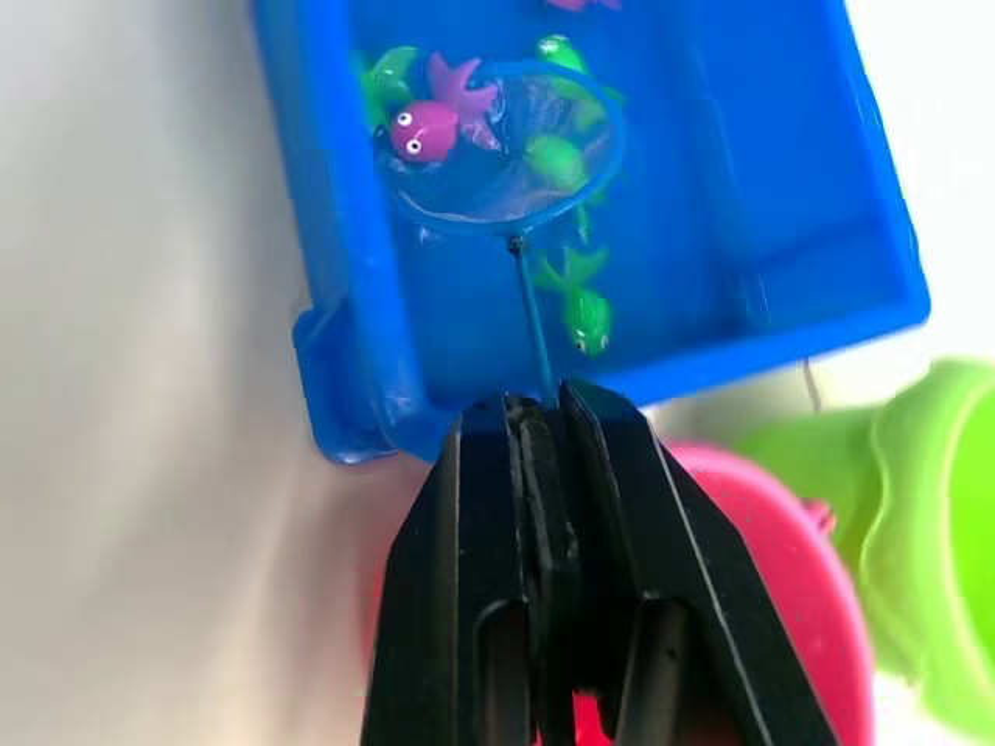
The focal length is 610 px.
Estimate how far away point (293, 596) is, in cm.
18.5
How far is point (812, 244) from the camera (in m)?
0.230
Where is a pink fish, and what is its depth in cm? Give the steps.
Position in the image: (425, 131)
Opposite edges: (391, 132), (457, 132)
Size in the image = 457 - 391 = 66 px
Physical size: about 2.2 cm
Distance = focal length * physical size / size in the image = 610 * 2.2 / 66 = 20.3 cm
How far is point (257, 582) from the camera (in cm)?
18.2
